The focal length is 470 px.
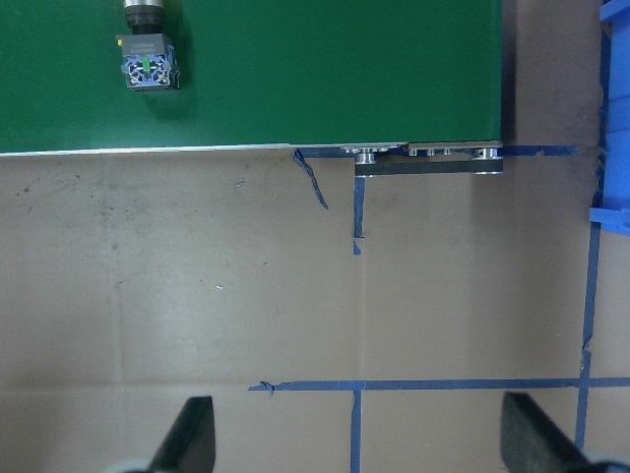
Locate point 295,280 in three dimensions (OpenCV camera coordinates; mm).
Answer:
(-20, 44, 476)

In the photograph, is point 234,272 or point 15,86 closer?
point 15,86

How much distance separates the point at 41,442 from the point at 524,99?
1.986 feet

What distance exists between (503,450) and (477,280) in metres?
0.348

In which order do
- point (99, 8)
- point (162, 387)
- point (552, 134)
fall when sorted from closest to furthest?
1. point (99, 8)
2. point (552, 134)
3. point (162, 387)

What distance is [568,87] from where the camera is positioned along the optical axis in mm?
451

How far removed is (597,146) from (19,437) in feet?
2.170

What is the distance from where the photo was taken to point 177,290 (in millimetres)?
479

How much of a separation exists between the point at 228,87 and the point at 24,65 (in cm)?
16.7

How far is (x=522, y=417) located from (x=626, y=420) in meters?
0.476

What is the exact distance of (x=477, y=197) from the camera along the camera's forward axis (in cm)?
46.5

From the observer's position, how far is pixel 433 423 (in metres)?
0.493

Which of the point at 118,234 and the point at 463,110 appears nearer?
the point at 463,110

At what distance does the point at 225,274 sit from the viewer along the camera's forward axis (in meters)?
0.476

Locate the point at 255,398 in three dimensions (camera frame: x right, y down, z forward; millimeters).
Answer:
(-62, 168, 492)

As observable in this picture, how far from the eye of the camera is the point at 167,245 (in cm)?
47.3

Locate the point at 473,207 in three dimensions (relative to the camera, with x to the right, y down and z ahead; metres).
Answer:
(0.156, -0.029, 0.466)

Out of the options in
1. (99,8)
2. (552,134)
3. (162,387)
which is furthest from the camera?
(162,387)

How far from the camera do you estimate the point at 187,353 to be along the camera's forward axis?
19.16 inches

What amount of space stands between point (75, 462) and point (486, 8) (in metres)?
0.590

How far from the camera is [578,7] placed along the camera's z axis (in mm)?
441

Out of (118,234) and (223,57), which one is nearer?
(223,57)

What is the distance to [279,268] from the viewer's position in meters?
0.475
